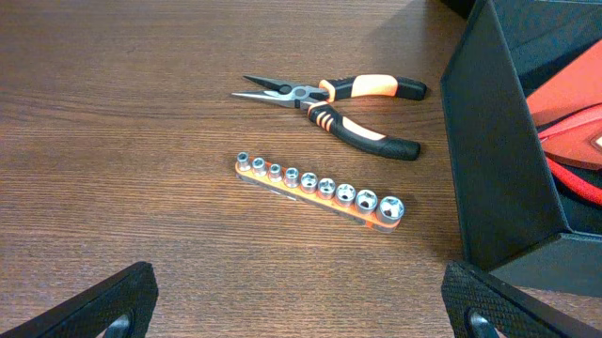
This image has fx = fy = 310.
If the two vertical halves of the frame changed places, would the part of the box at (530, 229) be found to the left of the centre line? yes
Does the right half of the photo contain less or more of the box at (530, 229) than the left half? more
